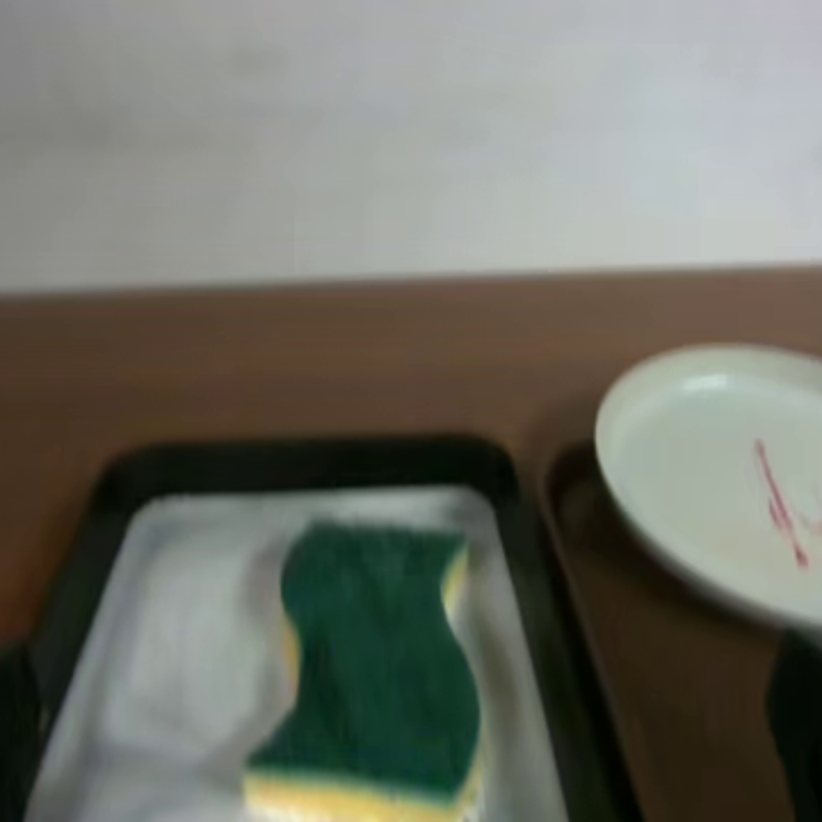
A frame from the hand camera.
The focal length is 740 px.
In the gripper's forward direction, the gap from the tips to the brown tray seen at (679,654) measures 15.7 cm.
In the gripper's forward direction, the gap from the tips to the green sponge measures 8.8 cm.
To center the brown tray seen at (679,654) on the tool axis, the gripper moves 11.0 cm right and 14.9 cm down.
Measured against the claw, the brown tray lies right.
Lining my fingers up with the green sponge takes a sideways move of 1.1 cm left.
